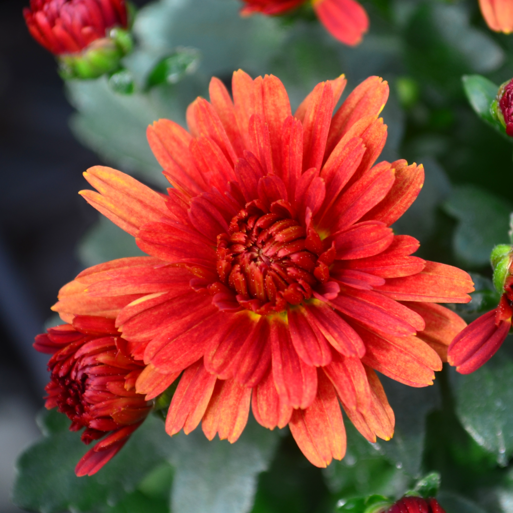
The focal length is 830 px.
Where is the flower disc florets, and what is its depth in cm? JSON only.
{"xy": [271, 258], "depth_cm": 11.9}
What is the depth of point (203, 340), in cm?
11.4
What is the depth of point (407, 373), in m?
0.111
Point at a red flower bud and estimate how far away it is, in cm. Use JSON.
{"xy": [94, 386], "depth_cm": 11.5}
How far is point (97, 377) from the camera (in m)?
0.115
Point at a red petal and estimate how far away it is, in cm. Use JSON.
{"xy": [431, 285], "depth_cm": 11.1}
